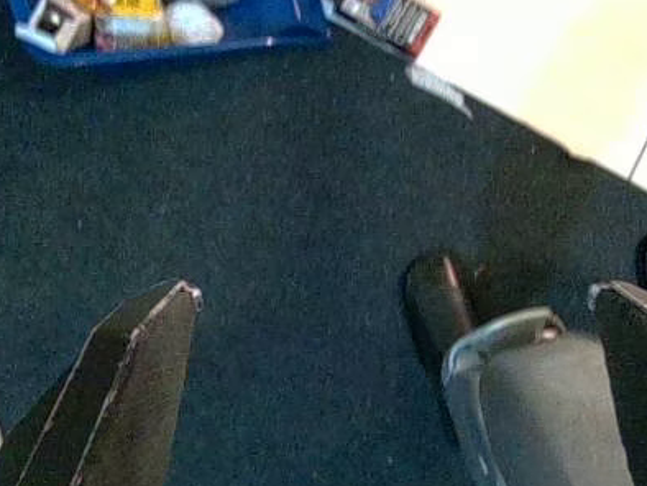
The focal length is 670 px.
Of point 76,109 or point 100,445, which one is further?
point 76,109

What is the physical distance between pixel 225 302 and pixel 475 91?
33.0cm

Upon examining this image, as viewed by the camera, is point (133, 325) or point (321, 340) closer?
point (133, 325)

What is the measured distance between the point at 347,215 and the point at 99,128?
0.255 metres

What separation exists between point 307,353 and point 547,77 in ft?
1.231

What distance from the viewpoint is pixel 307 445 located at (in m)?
0.650

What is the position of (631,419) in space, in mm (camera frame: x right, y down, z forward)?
(44, 25, 95)

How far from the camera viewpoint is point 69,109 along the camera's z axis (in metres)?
0.651

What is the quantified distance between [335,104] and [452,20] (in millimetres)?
152

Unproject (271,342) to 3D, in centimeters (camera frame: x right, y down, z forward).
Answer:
(-4.9, 9.4, 65.3)

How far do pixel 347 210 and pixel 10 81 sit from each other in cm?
34.9

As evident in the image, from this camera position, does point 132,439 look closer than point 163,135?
Yes

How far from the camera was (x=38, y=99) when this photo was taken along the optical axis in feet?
2.135

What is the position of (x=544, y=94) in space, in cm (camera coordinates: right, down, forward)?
(23.0, -15.6, 68.1)

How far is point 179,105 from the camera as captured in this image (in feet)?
2.155

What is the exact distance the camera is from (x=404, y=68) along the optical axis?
0.671 metres

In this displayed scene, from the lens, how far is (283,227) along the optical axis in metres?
0.658

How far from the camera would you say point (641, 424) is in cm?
9.1

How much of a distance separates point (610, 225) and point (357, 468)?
0.353 meters

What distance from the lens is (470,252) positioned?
2.187 ft

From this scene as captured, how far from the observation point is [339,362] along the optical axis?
2.149ft
